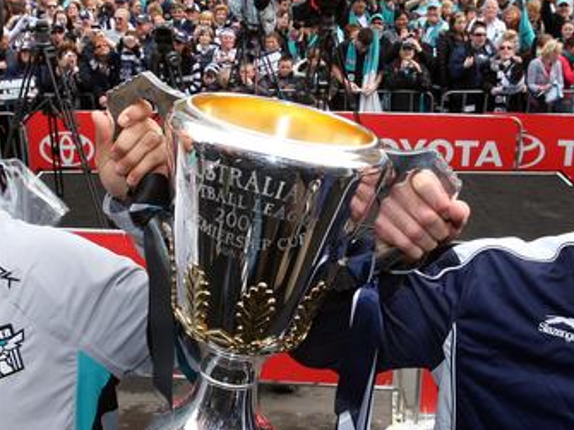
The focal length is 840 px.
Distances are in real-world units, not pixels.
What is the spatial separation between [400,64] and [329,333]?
32.2 feet

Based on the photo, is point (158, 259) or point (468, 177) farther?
point (468, 177)

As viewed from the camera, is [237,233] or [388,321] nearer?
[237,233]

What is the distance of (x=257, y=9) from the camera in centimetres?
1065

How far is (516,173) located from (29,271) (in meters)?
7.88

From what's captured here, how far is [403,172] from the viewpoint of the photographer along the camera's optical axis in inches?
66.6

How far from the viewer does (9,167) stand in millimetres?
5876

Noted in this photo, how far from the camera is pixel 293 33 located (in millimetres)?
13445

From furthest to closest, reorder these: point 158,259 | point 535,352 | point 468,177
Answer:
point 468,177 > point 535,352 > point 158,259

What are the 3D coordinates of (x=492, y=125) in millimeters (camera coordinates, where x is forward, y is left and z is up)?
(9833, -2430, 1054)

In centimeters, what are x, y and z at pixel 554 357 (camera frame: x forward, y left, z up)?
(212, -67, -36)

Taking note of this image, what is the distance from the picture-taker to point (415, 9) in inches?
632

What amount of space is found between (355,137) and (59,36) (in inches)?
432

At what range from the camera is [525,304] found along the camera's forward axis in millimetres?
2171

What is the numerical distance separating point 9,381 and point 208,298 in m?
0.59

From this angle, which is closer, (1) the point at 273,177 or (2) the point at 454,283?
(1) the point at 273,177

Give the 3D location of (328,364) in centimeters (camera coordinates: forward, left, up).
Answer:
(196, -10, -35)

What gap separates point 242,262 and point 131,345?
0.59 m

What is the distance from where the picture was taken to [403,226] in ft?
5.70

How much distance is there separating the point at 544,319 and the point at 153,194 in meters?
1.05

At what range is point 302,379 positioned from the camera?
5.72 meters

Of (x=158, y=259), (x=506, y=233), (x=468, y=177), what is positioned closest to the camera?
(x=158, y=259)

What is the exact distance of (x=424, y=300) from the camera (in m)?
2.18
